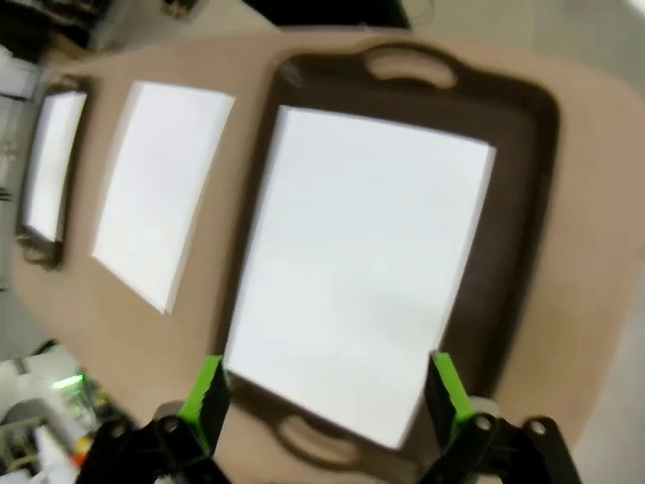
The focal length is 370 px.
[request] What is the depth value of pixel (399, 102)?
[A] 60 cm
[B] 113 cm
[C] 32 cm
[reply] C
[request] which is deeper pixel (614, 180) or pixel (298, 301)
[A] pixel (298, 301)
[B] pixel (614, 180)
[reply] A
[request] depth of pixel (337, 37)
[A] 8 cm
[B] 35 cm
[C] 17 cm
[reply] B
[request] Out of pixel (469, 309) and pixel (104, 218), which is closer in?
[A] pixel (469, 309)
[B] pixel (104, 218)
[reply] A
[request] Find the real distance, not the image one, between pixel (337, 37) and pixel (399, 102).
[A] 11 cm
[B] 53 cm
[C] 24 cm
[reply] A
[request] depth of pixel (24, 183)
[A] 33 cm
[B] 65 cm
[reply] B
